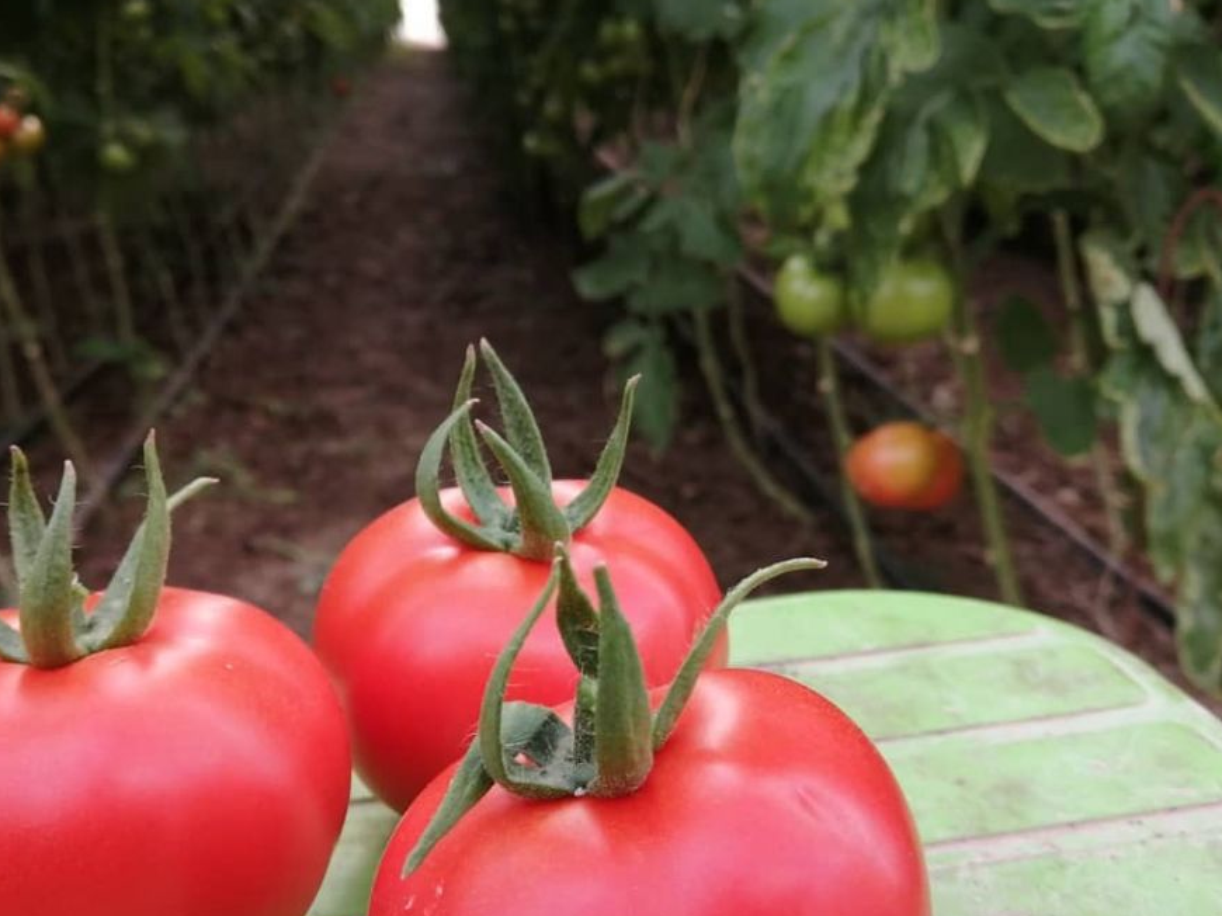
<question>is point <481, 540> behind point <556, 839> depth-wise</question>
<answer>Yes.</answer>
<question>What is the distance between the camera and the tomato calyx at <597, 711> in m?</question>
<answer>Roughly 0.285m.</answer>
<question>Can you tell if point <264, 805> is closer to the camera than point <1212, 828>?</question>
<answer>Yes.</answer>
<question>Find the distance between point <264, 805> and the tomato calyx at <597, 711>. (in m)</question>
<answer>Roughly 0.058m.</answer>
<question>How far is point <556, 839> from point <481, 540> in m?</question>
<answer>Roughly 0.061m.</answer>
